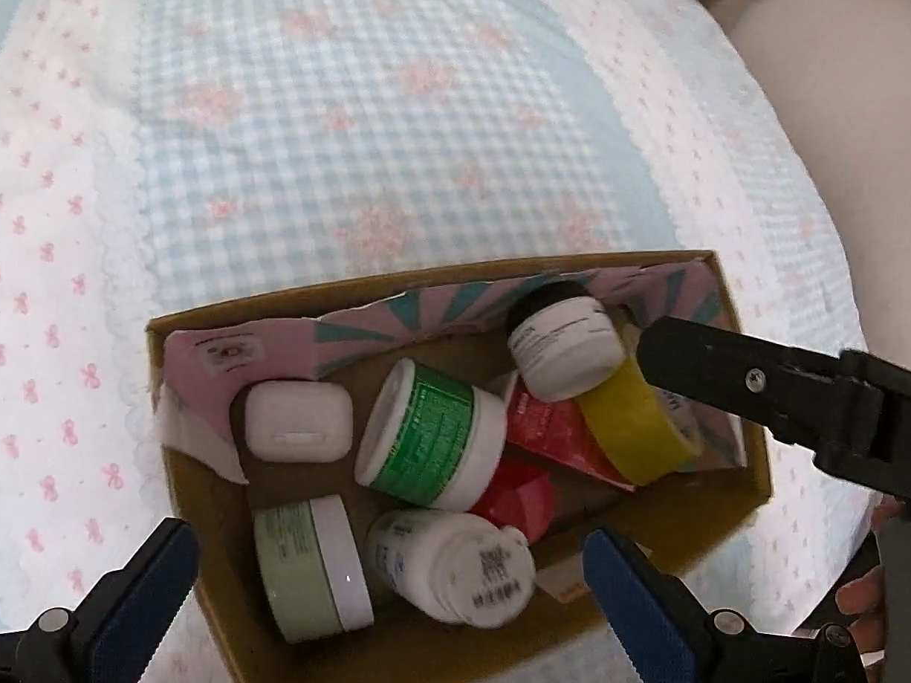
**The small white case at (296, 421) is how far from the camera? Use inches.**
Roughly 9.2 in from the viewpoint.

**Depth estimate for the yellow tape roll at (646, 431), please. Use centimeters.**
It's about 23.8 cm away.

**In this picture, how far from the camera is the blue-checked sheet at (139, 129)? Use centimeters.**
The camera is 25.7 cm from the blue-checked sheet at (139, 129).

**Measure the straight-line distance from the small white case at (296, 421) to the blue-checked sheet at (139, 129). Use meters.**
Close to 0.254 m.

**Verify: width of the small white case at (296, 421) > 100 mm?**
No.

